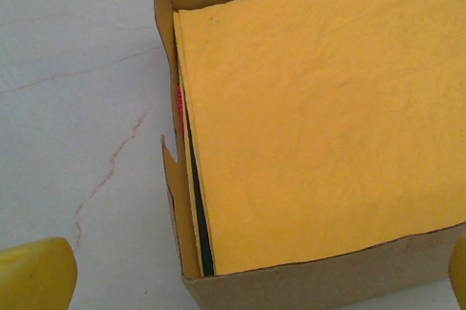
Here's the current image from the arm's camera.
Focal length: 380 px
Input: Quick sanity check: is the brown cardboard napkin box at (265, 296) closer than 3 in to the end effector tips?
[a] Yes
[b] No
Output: a
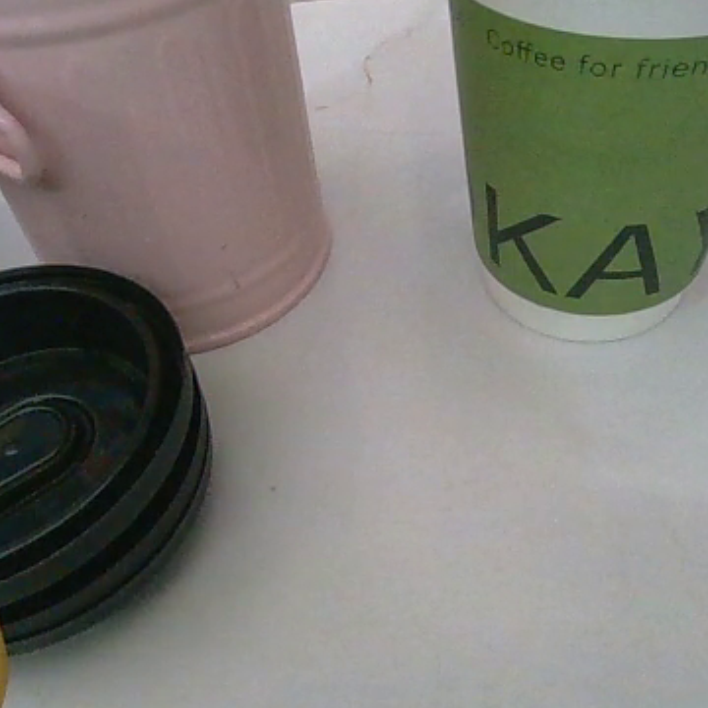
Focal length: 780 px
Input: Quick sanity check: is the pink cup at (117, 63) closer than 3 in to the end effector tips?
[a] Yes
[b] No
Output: b
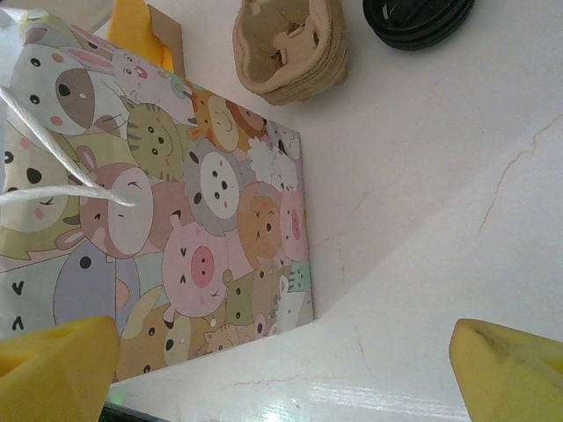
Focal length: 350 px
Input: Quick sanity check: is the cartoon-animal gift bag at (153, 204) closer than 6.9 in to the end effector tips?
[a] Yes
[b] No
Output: a
